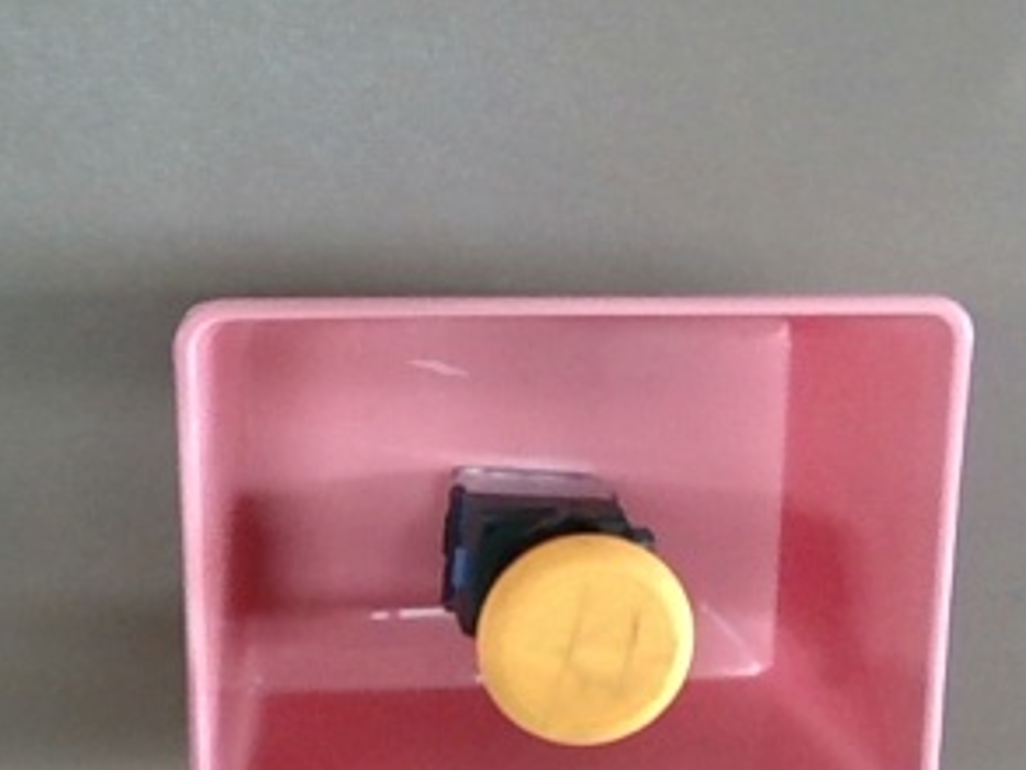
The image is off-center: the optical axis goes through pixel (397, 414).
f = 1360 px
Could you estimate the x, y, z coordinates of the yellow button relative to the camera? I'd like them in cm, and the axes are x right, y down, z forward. 3.3, 3.6, 23.8
